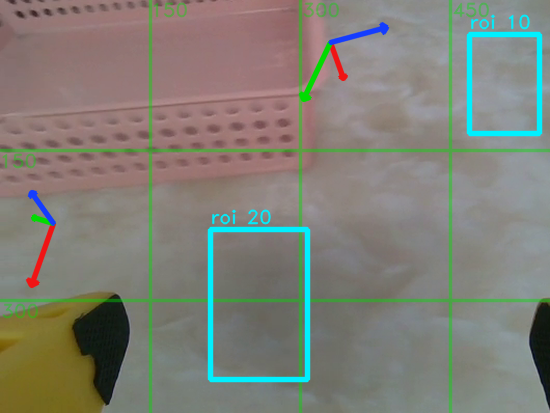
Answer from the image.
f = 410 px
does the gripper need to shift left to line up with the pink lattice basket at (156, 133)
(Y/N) Y.
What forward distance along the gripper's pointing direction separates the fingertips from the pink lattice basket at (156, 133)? 16.8 cm.
